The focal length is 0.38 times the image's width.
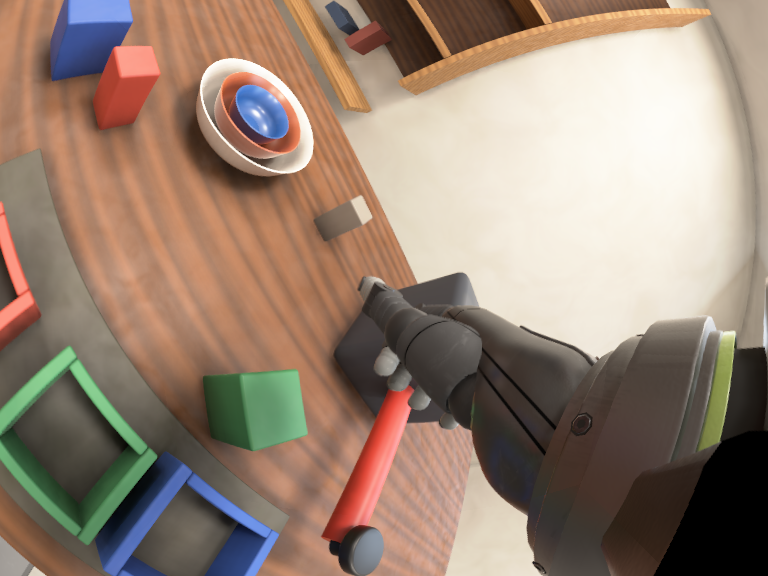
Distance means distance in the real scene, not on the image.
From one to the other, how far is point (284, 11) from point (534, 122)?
1.66m

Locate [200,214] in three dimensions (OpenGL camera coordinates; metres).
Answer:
(-0.193, 0.077, -0.257)

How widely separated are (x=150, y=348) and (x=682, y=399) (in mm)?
287

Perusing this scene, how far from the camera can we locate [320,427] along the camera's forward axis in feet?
1.08

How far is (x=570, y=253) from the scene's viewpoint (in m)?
1.41

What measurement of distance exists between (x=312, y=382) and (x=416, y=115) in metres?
1.45

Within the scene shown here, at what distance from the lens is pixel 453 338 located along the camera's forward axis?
82 mm

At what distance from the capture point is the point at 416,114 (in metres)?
1.33

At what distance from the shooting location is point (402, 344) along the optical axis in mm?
94

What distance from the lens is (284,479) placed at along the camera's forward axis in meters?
0.26

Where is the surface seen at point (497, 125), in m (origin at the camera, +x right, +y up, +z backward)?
(0.573, 0.821, -1.230)

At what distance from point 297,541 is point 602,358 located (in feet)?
1.19

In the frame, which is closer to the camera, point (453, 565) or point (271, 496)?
point (271, 496)

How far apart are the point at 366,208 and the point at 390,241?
0.23 m

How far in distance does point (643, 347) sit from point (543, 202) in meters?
1.60

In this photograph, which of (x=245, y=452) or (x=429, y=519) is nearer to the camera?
(x=245, y=452)

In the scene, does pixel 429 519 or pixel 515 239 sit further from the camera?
pixel 515 239

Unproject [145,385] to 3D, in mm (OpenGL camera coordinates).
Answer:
(-183, -75, -161)

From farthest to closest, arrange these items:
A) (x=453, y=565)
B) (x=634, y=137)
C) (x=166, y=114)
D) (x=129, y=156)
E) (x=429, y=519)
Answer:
1. (x=453, y=565)
2. (x=634, y=137)
3. (x=429, y=519)
4. (x=166, y=114)
5. (x=129, y=156)

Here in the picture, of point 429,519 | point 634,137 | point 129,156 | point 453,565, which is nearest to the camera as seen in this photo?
point 129,156

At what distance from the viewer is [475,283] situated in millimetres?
1699

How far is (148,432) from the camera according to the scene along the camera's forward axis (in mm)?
149

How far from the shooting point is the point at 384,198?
162.5 centimetres
